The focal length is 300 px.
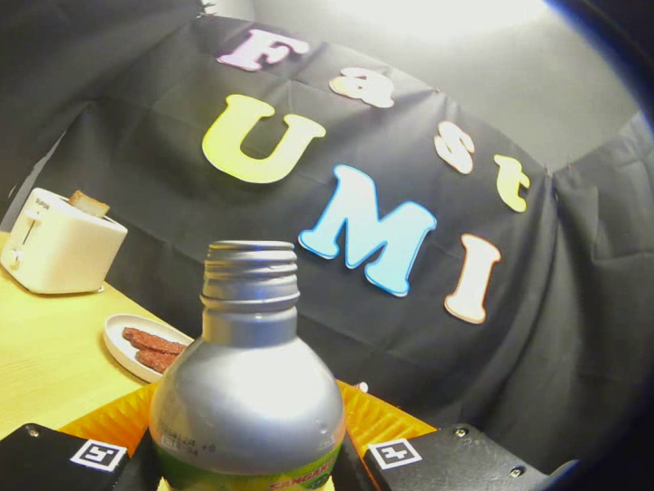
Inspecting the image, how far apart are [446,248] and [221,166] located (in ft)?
2.23

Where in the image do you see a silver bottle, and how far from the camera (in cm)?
[245, 395], 6.7 cm

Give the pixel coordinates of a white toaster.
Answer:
(61, 243)

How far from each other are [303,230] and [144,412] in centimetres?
66.6

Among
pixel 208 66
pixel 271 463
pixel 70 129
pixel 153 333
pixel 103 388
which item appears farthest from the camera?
pixel 208 66

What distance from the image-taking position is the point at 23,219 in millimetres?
251

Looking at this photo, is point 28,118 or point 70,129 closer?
point 28,118

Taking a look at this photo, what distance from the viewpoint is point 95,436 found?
2.09 inches

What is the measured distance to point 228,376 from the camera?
70mm

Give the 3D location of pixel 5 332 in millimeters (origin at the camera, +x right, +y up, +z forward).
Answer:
(-332, -106, 157)

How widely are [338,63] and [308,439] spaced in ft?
3.84

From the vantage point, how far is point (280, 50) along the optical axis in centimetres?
85.2

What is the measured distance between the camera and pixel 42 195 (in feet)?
0.89

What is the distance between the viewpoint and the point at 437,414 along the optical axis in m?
0.74

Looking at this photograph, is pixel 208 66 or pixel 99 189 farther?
pixel 208 66

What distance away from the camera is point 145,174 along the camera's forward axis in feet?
2.15

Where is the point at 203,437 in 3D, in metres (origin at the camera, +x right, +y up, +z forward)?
(-0.029, -0.060, 0.059)

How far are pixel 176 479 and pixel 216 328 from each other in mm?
66

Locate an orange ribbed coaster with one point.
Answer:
[109,424]

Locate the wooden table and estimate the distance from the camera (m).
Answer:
(42, 359), 0.171 m

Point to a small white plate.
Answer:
(115,339)

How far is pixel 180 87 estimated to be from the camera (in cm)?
72.6
